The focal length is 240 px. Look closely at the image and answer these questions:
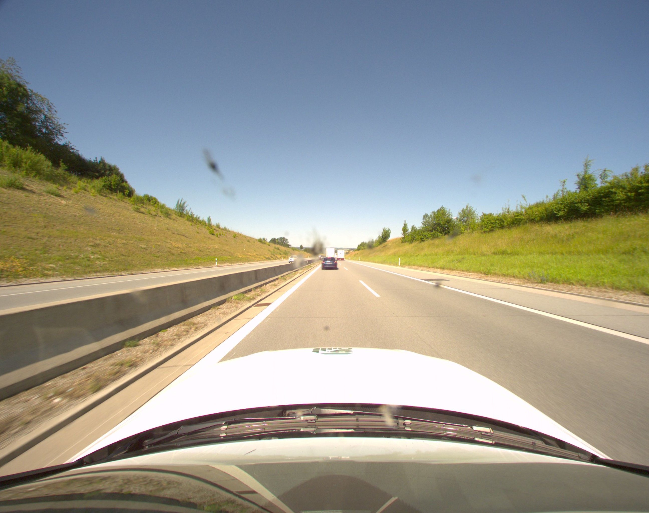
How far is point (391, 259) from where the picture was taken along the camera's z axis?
48.6 metres

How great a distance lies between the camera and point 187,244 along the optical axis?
3961 centimetres

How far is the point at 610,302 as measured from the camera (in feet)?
25.3

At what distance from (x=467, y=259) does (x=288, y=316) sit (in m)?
20.9

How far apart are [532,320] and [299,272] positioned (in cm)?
1798

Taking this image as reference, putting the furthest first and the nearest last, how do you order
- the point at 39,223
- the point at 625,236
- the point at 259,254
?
1. the point at 259,254
2. the point at 39,223
3. the point at 625,236

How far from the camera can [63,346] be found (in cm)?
321

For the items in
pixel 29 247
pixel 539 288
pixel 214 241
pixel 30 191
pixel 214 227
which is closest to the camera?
pixel 539 288

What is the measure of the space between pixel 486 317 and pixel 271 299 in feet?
21.7

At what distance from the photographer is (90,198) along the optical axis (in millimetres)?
38437

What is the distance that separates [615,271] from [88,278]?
94.5 feet

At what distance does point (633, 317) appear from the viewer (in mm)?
5777

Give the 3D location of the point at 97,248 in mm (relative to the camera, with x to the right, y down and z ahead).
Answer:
(-21721, -573, 22812)

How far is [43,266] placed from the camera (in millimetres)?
16266

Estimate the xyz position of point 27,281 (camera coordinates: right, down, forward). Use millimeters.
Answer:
(-17091, 1459, 13761)

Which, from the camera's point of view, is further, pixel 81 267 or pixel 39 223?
pixel 39 223

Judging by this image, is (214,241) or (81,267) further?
(214,241)

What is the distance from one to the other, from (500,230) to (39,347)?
31966 millimetres

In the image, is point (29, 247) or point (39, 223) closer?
point (29, 247)

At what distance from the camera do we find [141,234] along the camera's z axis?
33.7 m

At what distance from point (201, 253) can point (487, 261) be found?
39901 millimetres

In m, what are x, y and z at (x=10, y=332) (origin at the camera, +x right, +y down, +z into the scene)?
(-3.59, 0.87, 2.74)

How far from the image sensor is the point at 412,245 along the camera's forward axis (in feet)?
169
